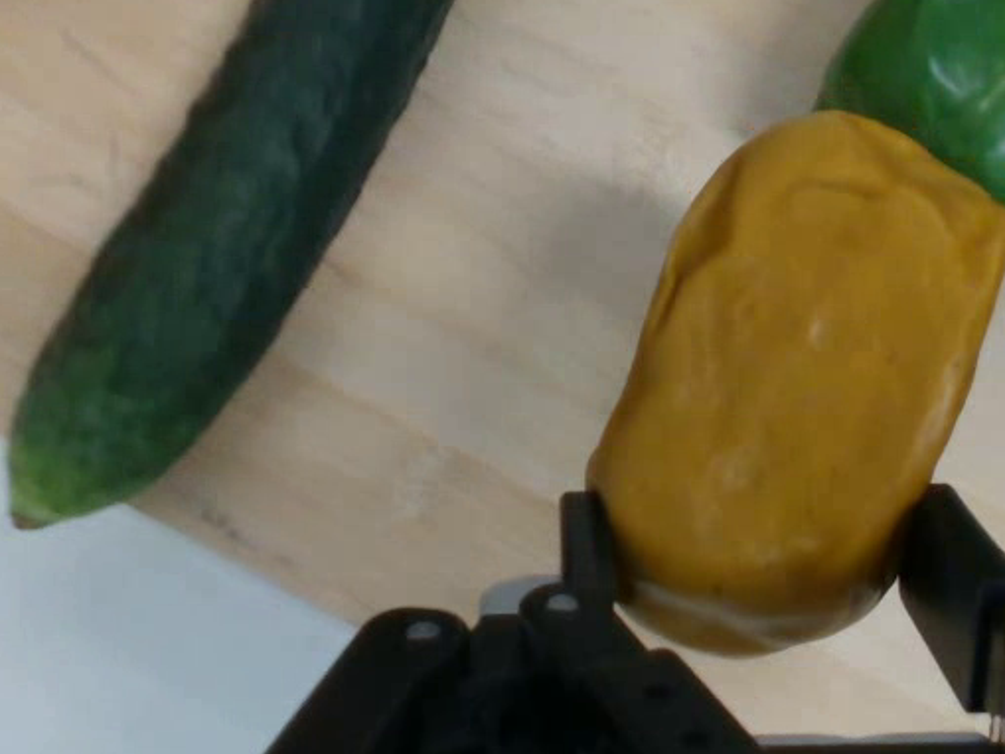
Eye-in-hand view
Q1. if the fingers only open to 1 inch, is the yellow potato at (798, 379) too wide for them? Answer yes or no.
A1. yes

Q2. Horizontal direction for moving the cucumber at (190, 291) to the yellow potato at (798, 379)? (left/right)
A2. right

